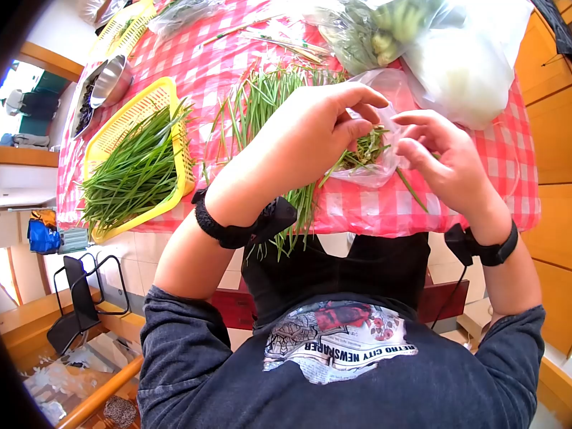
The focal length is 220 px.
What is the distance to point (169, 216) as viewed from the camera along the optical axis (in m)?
0.399

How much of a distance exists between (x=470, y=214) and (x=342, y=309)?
0.256m

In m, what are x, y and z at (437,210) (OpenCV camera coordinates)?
(0.253, -0.006, 0.305)

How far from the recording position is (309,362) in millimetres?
222

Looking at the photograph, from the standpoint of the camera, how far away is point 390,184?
1.054ft

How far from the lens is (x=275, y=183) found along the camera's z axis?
182 millimetres

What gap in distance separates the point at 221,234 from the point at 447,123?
0.254 metres

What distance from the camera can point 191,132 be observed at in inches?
14.79

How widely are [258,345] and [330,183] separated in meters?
0.265

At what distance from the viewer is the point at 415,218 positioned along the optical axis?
0.320m

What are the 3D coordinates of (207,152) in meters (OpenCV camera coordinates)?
(-0.146, -0.111, 0.373)

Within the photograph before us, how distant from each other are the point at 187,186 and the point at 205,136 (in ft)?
0.325

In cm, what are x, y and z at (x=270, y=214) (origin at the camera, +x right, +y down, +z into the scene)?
(-1.7, 0.1, 25.3)

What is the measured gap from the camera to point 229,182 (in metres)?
0.189

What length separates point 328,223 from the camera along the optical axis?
0.339 m

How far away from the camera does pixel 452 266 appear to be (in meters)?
0.957

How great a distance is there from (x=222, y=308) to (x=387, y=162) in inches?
26.37
